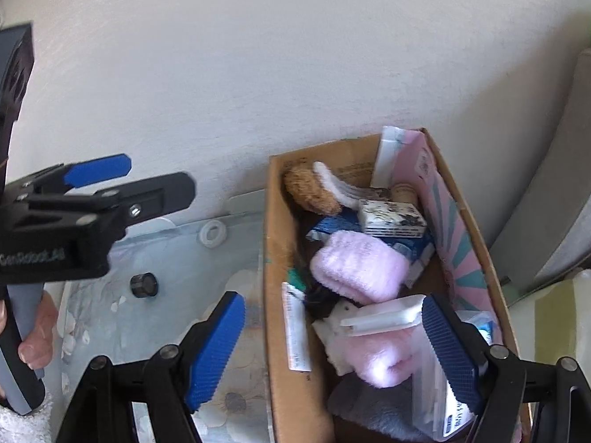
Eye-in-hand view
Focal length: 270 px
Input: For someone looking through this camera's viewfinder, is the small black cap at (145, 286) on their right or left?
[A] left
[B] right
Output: A
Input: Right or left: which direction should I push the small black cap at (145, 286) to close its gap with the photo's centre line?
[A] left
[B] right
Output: B
